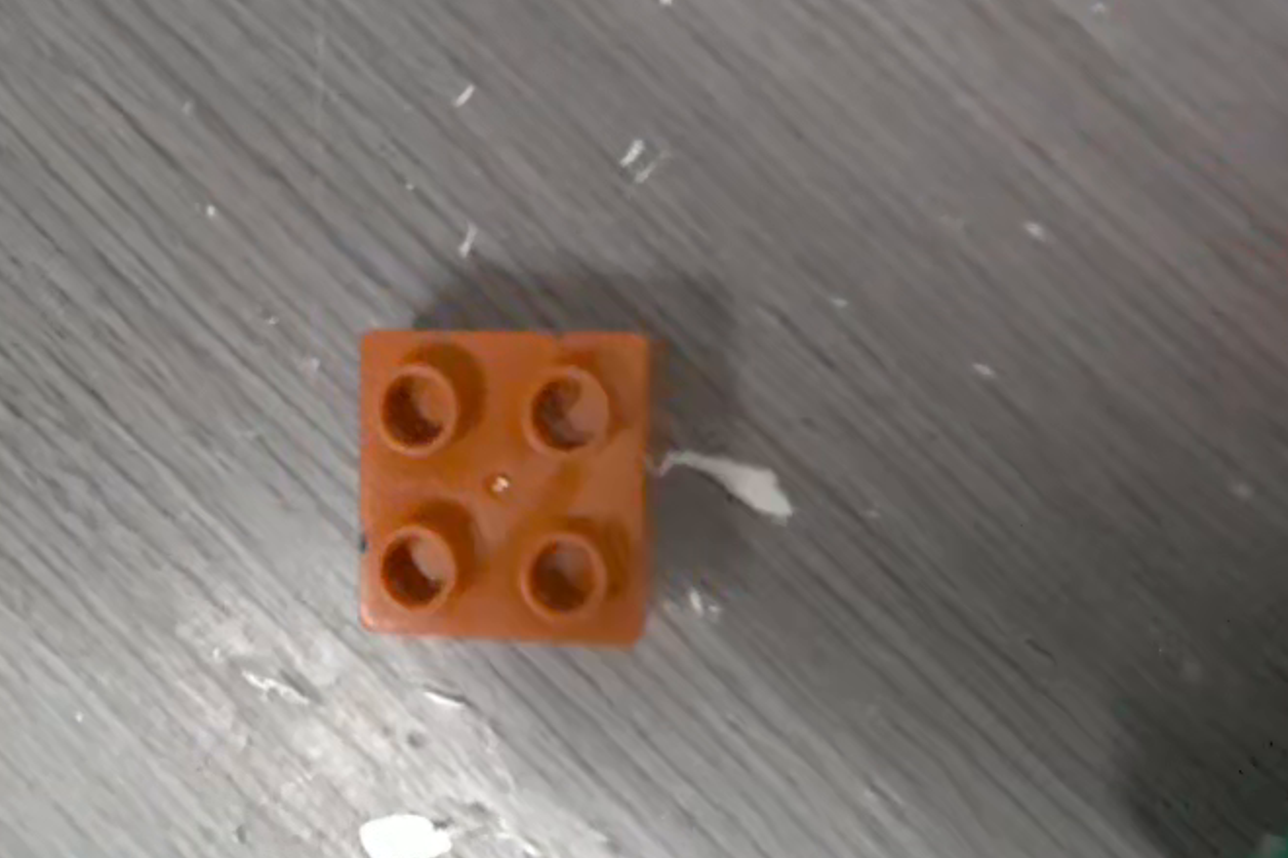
I'd like to know the width of the small orange-brown square brick at (496, 416). (in cm)
-> 3.0 cm.
